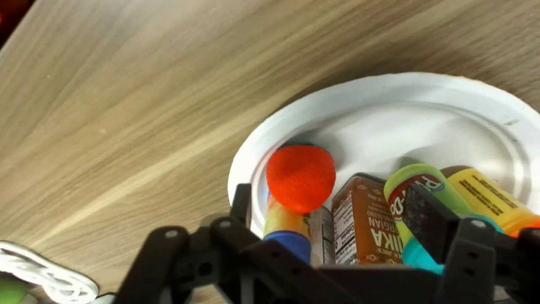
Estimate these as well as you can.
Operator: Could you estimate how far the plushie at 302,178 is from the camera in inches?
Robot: 7.3 inches.
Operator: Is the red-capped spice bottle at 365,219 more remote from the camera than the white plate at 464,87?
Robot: Yes.
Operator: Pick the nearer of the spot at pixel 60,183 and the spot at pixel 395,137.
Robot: The spot at pixel 395,137.
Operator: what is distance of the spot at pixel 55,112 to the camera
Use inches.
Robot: 8.8 inches.
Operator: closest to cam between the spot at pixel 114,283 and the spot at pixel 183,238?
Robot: The spot at pixel 183,238.
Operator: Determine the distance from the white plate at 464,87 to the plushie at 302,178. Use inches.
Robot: 3.8 inches.
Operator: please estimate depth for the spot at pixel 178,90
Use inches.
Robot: 7.9 inches.
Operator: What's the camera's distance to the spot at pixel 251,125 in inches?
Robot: 8.3 inches.
